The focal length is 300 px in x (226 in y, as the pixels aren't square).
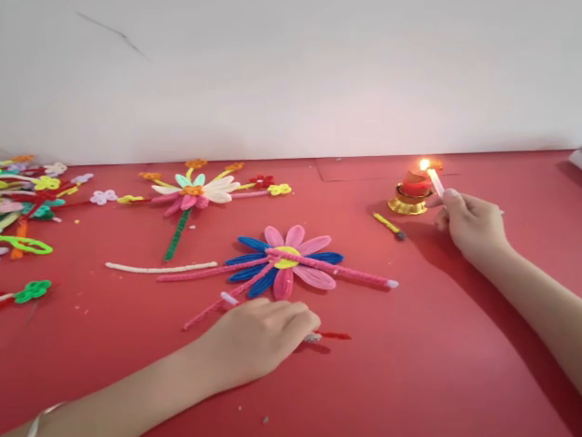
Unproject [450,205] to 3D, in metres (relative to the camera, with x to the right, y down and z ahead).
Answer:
(0.187, -0.020, 0.379)

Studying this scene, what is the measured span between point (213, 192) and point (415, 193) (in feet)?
0.964

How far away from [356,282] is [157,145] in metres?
0.488

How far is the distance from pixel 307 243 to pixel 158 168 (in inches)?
14.56

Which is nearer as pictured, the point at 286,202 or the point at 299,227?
the point at 299,227

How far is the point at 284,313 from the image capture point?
26.5cm

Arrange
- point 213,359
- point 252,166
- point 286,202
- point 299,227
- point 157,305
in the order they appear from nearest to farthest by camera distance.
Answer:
point 213,359 < point 157,305 < point 299,227 < point 286,202 < point 252,166

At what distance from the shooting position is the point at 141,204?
0.469 metres

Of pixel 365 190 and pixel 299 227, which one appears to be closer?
pixel 299 227

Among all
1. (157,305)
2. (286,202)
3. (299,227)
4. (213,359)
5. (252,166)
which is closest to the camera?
(213,359)

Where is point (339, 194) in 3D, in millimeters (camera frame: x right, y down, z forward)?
(76, -50, 494)

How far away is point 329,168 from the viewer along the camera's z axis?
55.8cm

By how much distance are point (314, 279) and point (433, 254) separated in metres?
0.160

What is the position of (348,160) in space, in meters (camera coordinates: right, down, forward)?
(0.104, -0.141, 0.574)

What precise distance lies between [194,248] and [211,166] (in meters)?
0.243

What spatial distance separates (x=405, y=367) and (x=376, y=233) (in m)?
0.208

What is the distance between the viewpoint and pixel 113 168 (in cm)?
57.3

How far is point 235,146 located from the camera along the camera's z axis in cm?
56.8

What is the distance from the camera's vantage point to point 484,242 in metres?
0.341

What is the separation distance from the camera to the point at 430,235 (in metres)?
0.418

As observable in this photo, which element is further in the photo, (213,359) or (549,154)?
(549,154)

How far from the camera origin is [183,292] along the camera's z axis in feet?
1.111

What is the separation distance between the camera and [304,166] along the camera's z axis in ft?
1.847
